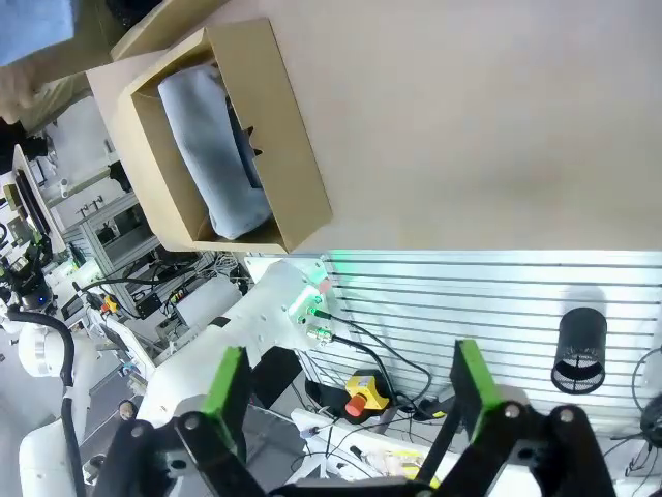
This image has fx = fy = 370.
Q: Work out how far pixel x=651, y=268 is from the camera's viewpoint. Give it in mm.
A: 352 millimeters.
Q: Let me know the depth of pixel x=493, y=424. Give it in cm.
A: 9.2 centimeters.
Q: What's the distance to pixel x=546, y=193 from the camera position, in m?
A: 0.297 meters.
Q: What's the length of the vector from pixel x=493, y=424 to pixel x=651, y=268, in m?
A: 0.447 meters.
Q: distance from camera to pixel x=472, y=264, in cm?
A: 47.4 centimeters.
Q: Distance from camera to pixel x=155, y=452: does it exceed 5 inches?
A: No.
